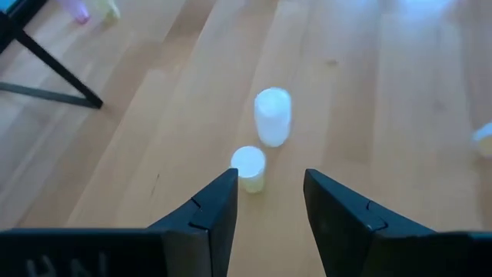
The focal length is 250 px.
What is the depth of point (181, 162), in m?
0.267
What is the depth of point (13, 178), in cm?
27.7
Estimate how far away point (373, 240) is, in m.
0.055
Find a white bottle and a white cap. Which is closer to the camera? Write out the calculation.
White bottle: at (272, 100), depth ~ 21.6 cm
White cap: at (248, 161), depth ~ 19.5 cm
Comparison: 19.5 < 21.6
Closer to the camera: white cap
